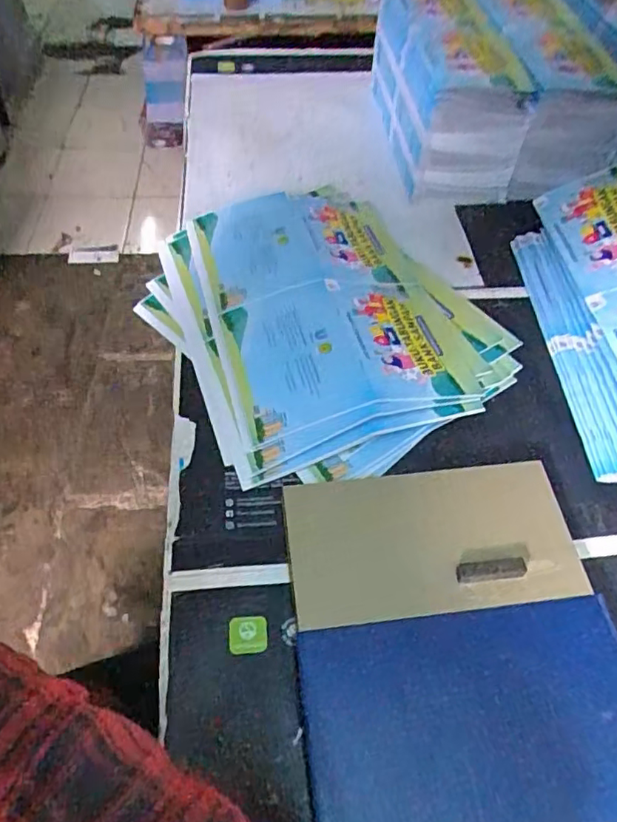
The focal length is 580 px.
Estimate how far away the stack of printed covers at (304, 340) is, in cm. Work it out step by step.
Opposite edges: (216, 211), (383, 473)
Real size ≈ 30.4 cm
Apparent size = √((383 - 216)² + (473 - 211)²) = 311 px
Depth = focal length × real size / apparent size = 580 × 30.4 / 311 = 56.7 cm
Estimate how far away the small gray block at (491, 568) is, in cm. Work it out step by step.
Opposite edges: (455, 573), (527, 566)
Real size ≈ 4.9 cm
Apparent size = √((527 - 455)² + (573 - 566)²) = 72 px
Depth = focal length × real size / apparent size = 580 × 4.9 / 72 = 39.5 cm
